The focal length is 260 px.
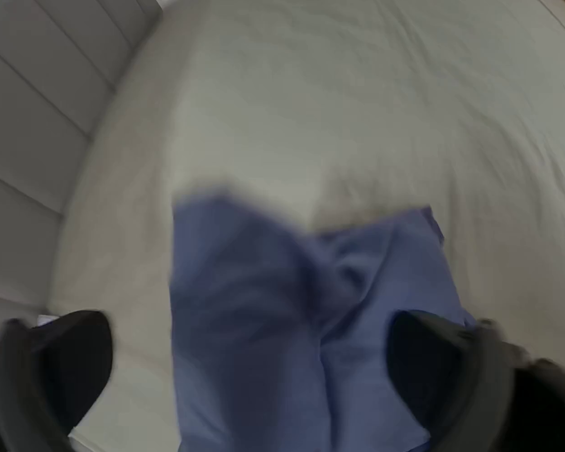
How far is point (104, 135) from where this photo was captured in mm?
379

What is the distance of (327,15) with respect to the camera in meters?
0.34

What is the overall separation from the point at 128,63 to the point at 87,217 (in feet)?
1.32

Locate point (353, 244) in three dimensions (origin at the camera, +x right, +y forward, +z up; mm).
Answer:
(59, 212, -16)

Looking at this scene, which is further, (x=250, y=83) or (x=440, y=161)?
(x=250, y=83)

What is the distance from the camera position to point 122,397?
0.691 ft

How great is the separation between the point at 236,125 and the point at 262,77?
0.09 m

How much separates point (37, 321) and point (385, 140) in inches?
21.05

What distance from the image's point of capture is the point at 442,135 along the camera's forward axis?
0.23 metres

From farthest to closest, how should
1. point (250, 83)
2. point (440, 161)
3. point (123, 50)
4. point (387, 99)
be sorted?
point (123, 50), point (250, 83), point (387, 99), point (440, 161)

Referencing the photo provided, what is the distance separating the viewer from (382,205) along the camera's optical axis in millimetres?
225

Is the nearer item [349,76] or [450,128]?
[450,128]

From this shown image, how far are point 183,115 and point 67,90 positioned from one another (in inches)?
9.83

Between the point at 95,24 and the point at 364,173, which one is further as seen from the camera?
the point at 95,24

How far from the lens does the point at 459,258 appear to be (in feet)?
0.63

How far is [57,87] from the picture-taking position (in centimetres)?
28.0

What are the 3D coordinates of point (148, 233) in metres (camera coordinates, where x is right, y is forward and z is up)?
(-0.156, 0.276, -0.012)

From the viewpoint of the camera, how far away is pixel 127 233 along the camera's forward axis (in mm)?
284

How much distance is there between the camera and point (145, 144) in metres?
0.33

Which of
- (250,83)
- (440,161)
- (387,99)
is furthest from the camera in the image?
(250,83)

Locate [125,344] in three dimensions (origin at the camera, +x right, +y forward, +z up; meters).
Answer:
(-0.169, 0.234, -0.139)

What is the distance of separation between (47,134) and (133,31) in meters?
0.39

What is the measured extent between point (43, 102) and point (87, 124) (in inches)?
4.11
